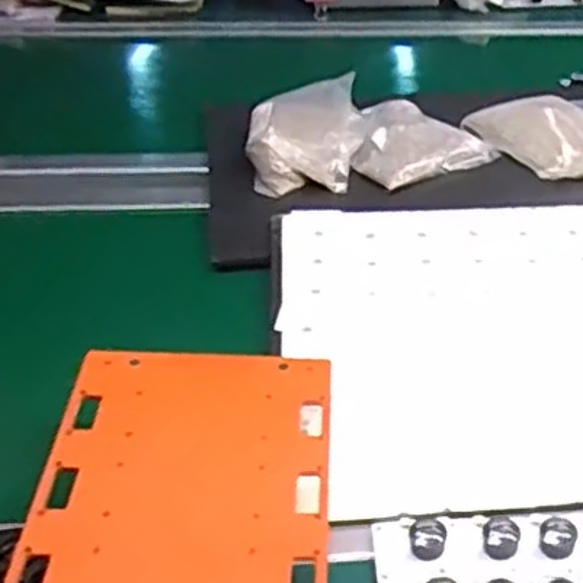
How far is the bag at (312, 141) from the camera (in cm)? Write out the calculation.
Opposite edges: (338, 76), (337, 193)
True span ≈ 12.2 cm
Span in pixels = √((338 − 337)² + (193 − 76)²) = 117 px
Focal length ≈ 870 px
Depth = focal length × true span / span in pixels = 870 × 12.2 / 117 = 90.7 cm
